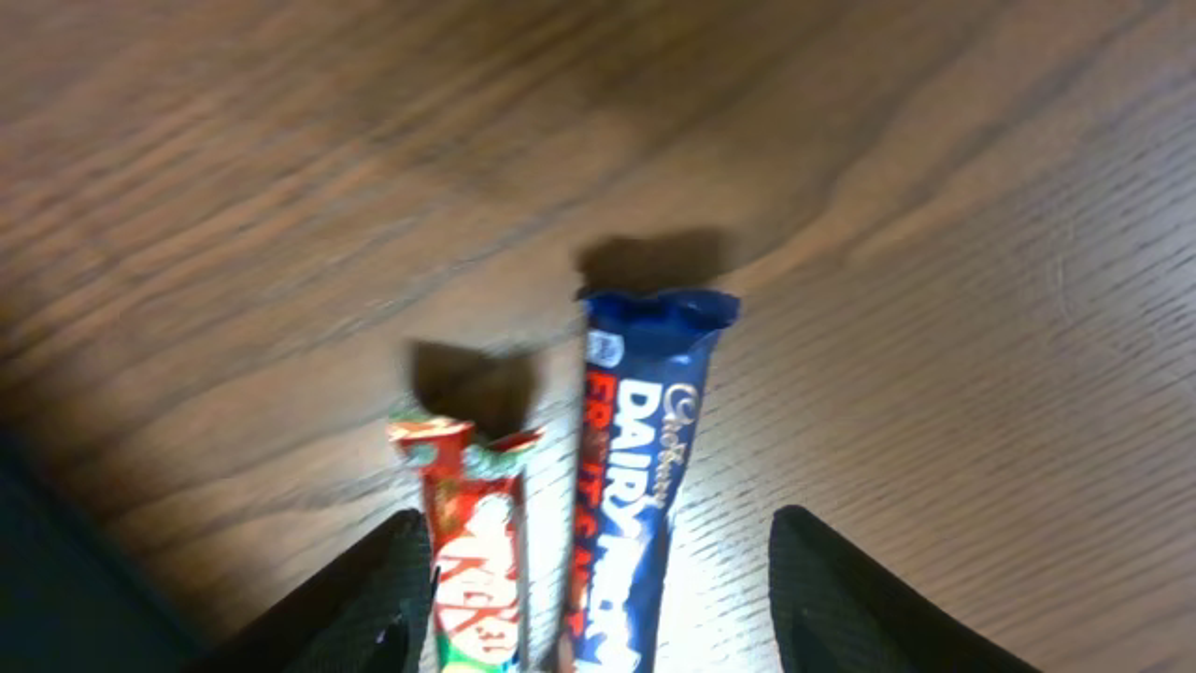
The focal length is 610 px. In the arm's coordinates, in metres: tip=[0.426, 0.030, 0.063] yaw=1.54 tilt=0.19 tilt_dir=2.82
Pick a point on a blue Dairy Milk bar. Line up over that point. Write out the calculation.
Blue Dairy Milk bar: pixel (636, 449)
Going straight down, the gripper lands at: (580, 413)
Gap right in the picture ~ 0.013 m
Gap up in the picture ~ -0.008 m
Picture right, in the arm's axes = (cos(yaw), sin(yaw)) = (cos(1.54), sin(1.54)) = (0.031, 1.000)
Picture up, in the arm's axes = (-sin(yaw), cos(yaw)) = (-1.000, 0.031)
Move = gap right * picture right + gap up * picture up = 0.013 * (0.031, 1.000) + (-0.008) * (-1.000, 0.031) = (0.008, 0.013) m
Target = tip + move = (0.426, 0.030) + (0.008, 0.013) = (0.434, 0.043) m
Length of the move = sqrt(0.008**2 + 0.013**2) = 0.015 m
Lined up to begin with (within 0.02 m)? 0.015 < 0.02, so yes
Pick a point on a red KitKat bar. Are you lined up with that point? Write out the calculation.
Red KitKat bar: pixel (475, 559)
Going straight down, the gripper lands at: (580, 413)
Gap right in the picture ~ -0.028 m
Gap up in the picture ~ -0.039 m
Picture right, in the arm's axes = (cos(yaw), sin(yaw)) = (cos(1.54), sin(1.54)) = (0.031, 1.000)
Picture up, in the arm's axes = (-sin(yaw), cos(yaw)) = (-1.000, 0.031)
Move = gap right * picture right + gap up * picture up = -0.028 * (0.031, 1.000) + (-0.039) * (-1.000, 0.031) = (0.038, -0.029) m
Target = tip + move = (0.426, 0.030) + (0.038, -0.029) = (0.464, 0.001) m
Length of the move = sqrt(0.038**2 + (-0.029)**2) = 0.048 m
Lined up (within 0.02 m)? 0.048 >= 0.02, so no
